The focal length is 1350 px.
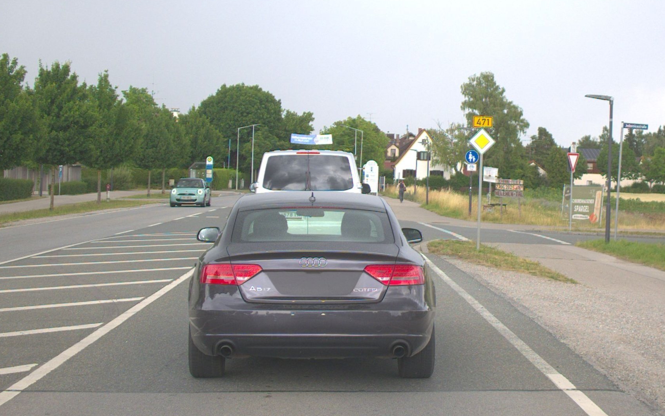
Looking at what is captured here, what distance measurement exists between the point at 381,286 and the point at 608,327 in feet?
20.1

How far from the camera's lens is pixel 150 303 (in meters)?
16.0

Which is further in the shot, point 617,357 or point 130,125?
point 130,125

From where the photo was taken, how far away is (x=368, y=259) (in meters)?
8.98

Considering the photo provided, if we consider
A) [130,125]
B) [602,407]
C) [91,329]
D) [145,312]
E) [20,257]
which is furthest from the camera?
[130,125]

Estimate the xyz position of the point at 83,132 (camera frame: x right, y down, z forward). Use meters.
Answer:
(-11.85, -3.58, 63.98)

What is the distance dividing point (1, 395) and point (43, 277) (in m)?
10.7

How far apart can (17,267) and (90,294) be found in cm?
529

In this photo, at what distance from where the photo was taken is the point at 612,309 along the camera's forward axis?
1699 cm

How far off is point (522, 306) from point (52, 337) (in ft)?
19.1

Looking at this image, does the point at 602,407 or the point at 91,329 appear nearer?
the point at 602,407

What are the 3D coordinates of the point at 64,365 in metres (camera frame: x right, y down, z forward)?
(-2.13, 1.24, 10.70)

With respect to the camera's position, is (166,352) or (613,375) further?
(166,352)

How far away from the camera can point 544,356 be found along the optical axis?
37.7ft

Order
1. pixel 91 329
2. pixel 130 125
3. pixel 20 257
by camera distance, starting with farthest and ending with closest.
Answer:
1. pixel 130 125
2. pixel 20 257
3. pixel 91 329

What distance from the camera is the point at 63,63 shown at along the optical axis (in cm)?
6541

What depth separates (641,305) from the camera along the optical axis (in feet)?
59.4

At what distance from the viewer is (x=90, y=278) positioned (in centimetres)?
1960

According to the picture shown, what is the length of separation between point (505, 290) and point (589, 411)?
10345 mm

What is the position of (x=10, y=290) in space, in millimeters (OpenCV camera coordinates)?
(-4173, 1067, 17500)

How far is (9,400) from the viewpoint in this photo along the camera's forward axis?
9017 mm

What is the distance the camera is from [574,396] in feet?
30.7

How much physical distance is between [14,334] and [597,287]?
1086 centimetres
